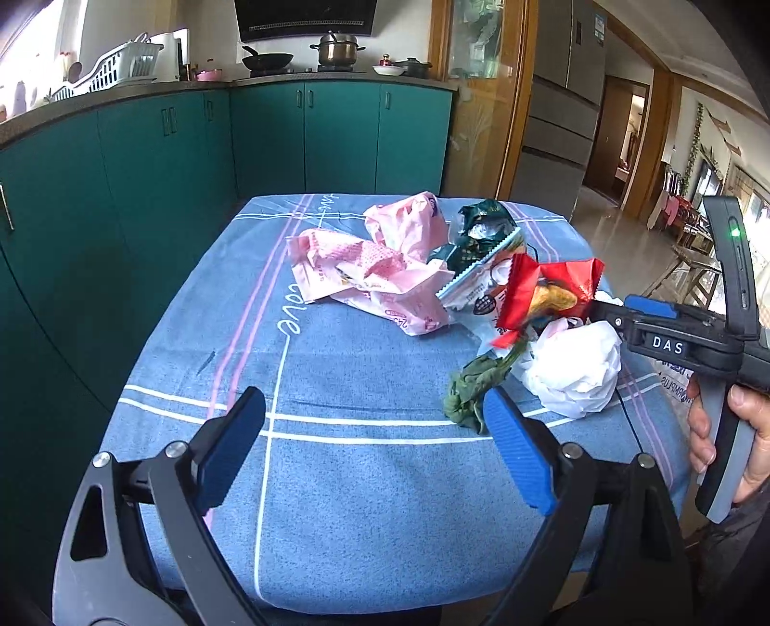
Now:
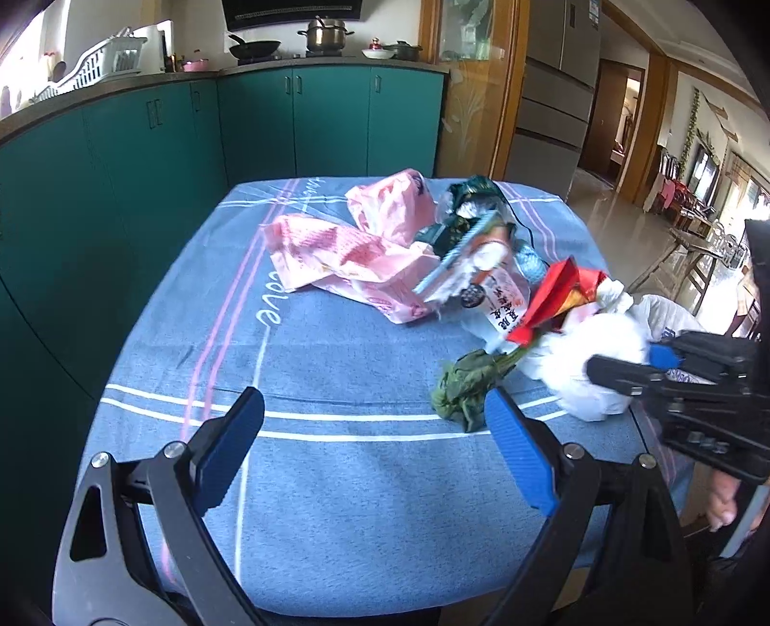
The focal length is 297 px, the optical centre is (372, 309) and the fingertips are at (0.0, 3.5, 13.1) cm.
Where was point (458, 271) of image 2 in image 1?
[478, 282]
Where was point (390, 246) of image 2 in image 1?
[411, 261]
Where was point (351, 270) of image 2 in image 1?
[374, 282]
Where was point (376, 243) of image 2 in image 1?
[398, 258]
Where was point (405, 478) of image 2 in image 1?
[419, 479]
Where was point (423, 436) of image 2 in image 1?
[435, 440]
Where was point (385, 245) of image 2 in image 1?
[406, 260]
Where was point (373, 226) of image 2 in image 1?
[391, 243]
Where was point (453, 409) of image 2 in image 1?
[465, 414]
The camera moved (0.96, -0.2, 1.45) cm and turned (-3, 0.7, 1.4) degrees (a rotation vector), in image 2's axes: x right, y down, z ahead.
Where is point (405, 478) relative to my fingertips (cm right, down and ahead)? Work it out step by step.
Same point in image 1: (419, 479)
Lens distortion: noticeable, but triangulation still works here
Without the rotation = (419, 479) rotated by (3, -0.7, -1.4) degrees = (418, 458)
Parallax in y = 458 - 478 = -20 px
Pixels from centre = 458 - 309 = 149 px
Depth = (focal length × move down - pixels from centre × move ahead) / parallax = (297 × (-0.2) - 149 × 1.45) / (-20) = (-59.4 - 216.05) / (-20) = -275.45 / (-20) = 13.8 cm
Right of the camera ≈ 1.8 cm
Down from the camera ≈ 8.9 cm
Offset = (right, down, depth) - fingertips = (1.8, 8.9, 13.8) - (0.0, 3.5, 13.1) = (1.8, 5.4, 0.7) cm
Would the fingertips close on that exact spot? no
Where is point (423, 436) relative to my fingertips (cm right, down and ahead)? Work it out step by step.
Same point in image 1: (435, 440)
Lens distortion: too large to triangulate
Estimated depth ≈ 16.1 cm
Right of the camera ≈ 3.0 cm
Down from the camera ≈ 7.4 cm
Offset = (right, down, depth) - fingertips = (3.0, 7.4, 16.1) - (0.0, 3.5, 13.1) = (3.0, 3.9, 3.0) cm
Would the fingertips close on that exact spot? no
